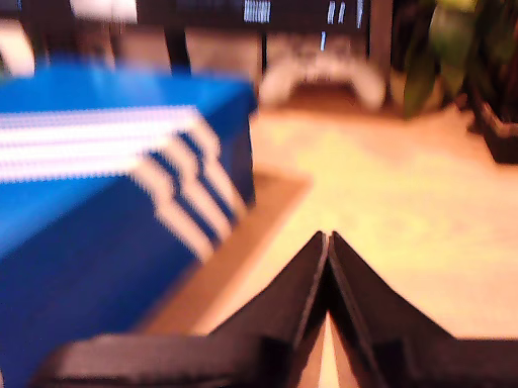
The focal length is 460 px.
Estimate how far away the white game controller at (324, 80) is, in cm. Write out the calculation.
Actual size ≈ 15.2 cm
Opposite edges: (263, 78), (385, 83)
Size in pixels = √((385 − 263)² + (83 − 78)²) = 122 px
Distance from the camera = focal length × actual size / size in pixels = 460 × 15.2 / 122 = 57.3 cm
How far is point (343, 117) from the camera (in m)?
0.541
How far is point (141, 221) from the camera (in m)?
0.259
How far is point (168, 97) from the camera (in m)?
0.321
